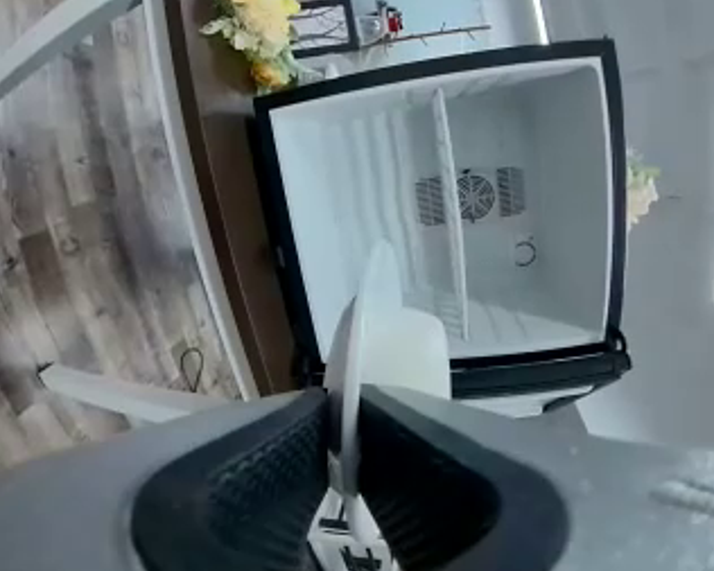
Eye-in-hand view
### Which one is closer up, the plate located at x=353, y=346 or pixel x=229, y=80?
the plate located at x=353, y=346

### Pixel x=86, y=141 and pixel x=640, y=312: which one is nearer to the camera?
pixel x=86, y=141

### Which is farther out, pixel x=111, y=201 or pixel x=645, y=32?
pixel x=645, y=32

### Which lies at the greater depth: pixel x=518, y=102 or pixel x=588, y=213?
pixel x=518, y=102

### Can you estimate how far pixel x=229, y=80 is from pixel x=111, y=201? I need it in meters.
about 0.880 m

